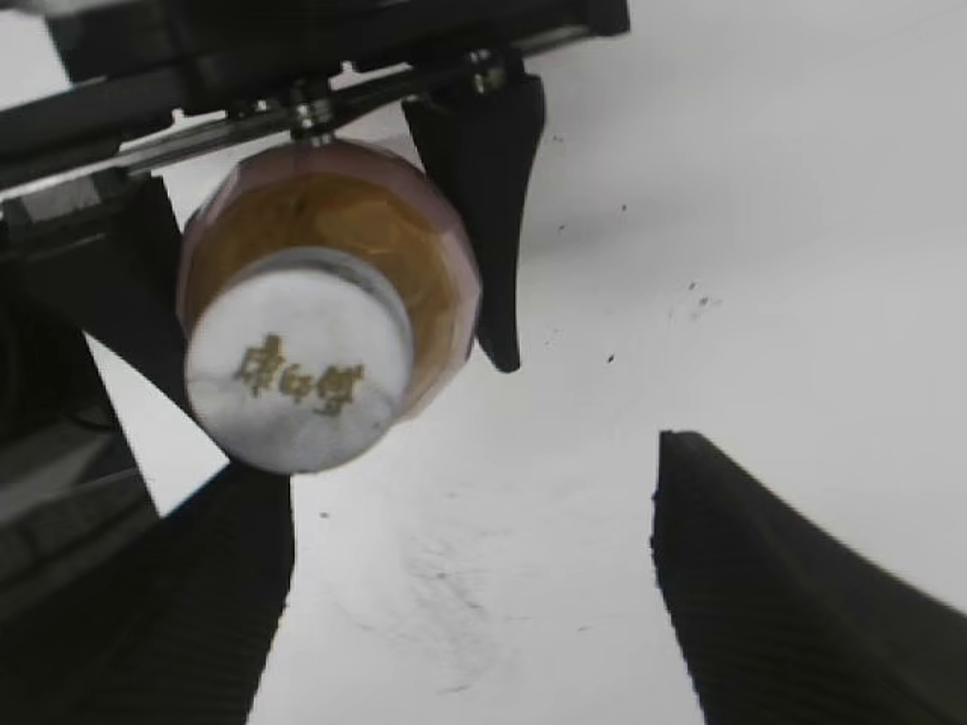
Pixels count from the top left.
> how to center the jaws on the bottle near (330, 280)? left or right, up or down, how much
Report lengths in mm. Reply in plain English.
Jog 21 mm to the left and 38 mm up.
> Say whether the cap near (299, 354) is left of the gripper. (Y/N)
Y
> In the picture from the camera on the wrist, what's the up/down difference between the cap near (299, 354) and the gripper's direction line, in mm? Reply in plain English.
Offset is 28 mm up.
